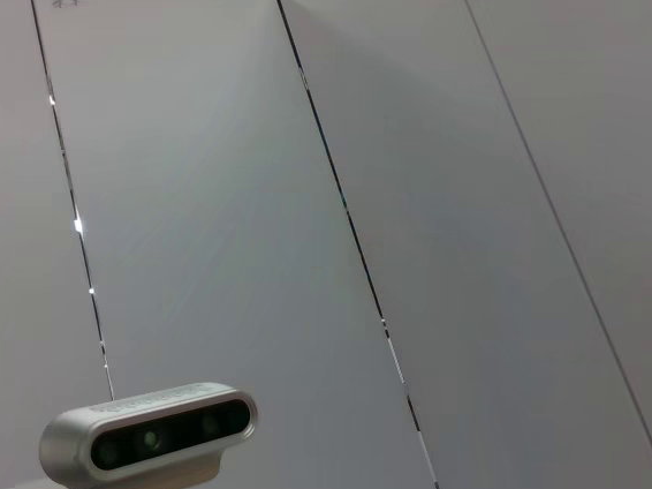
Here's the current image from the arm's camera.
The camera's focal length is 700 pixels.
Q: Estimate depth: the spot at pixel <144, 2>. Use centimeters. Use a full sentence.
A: The spot at pixel <144, 2> appears at a camera distance of 108.5cm.
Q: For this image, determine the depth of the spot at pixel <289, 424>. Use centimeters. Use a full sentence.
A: Relative to the camera, the spot at pixel <289, 424> sits at a depth of 95.4cm.
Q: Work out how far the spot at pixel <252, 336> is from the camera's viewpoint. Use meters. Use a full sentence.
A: Looking through the camera, the spot at pixel <252, 336> is about 0.976m away.
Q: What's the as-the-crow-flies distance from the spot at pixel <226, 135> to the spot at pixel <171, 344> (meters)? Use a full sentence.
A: Taking depth into account, the spot at pixel <226, 135> and the spot at pixel <171, 344> are 0.330m apart.
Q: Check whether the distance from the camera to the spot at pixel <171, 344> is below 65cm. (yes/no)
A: no
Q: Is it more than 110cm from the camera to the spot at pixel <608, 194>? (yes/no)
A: no
